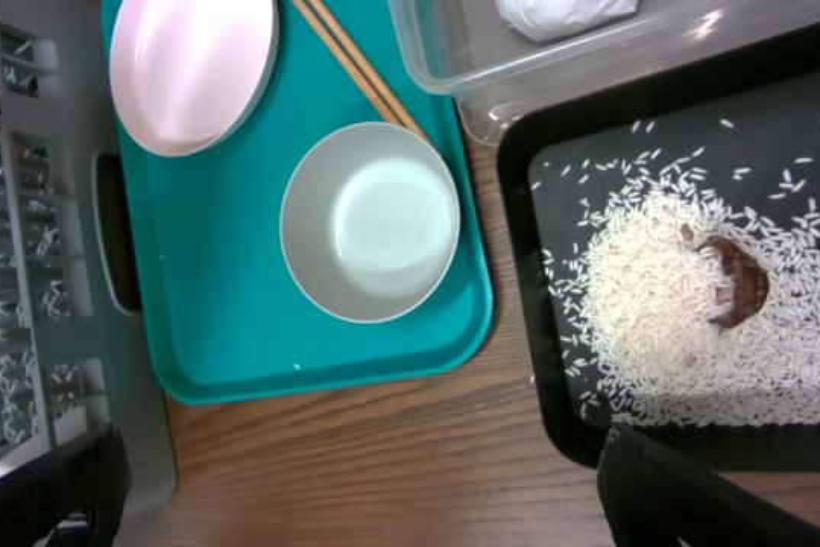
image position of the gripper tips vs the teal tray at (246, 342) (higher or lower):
Lower.
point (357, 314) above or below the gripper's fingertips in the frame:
Above.
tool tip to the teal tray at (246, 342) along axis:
26.9 cm.
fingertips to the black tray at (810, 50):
27.2 cm.
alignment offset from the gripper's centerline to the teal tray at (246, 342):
9.5 cm left, then 14.8 cm down.
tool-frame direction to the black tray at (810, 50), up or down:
Up.
